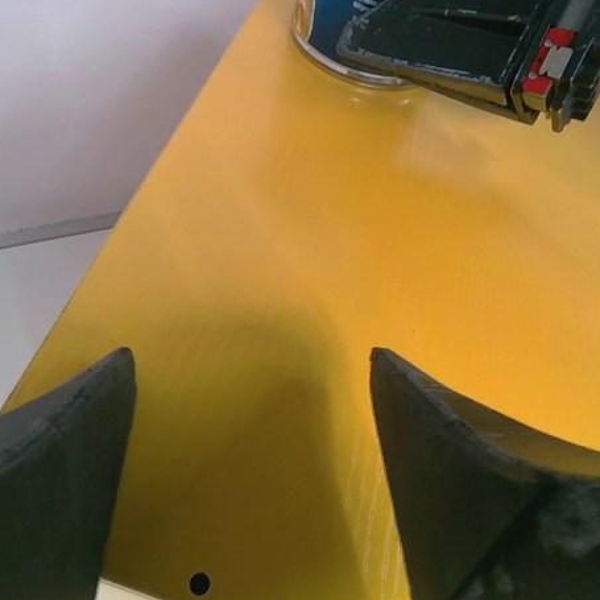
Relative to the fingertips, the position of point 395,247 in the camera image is higher.
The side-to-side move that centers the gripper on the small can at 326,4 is 3.5 cm right.
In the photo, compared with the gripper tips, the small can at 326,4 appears higher.
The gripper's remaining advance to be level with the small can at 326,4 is 17.3 cm.
